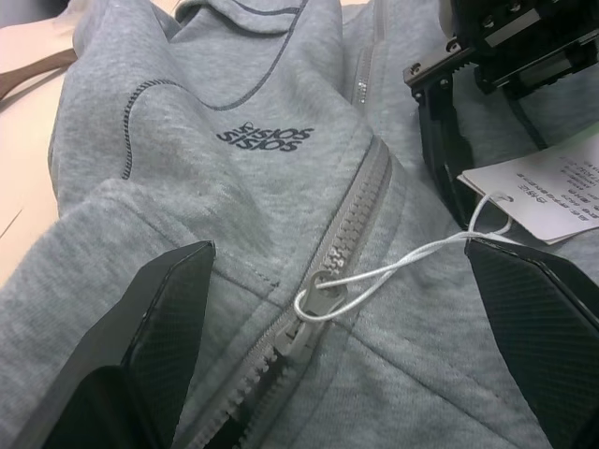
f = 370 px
> Tell me if the point at (x=521, y=233) is farther away than the point at (x=244, y=394).
yes
> Distance from camera to the point at (x=439, y=118): does it exceed 0.26 m?
no
> What's the depth to the point at (x=270, y=56)?
0.231 m
> Calculate the distance from the point at (x=439, y=118) to the point at (x=244, y=394).
0.137 m
> Please report the distance between the lens and the point at (x=274, y=382).
0.095 m
> Of the point at (x=417, y=133) and the point at (x=507, y=20), which has the smaller depth?
the point at (x=507, y=20)
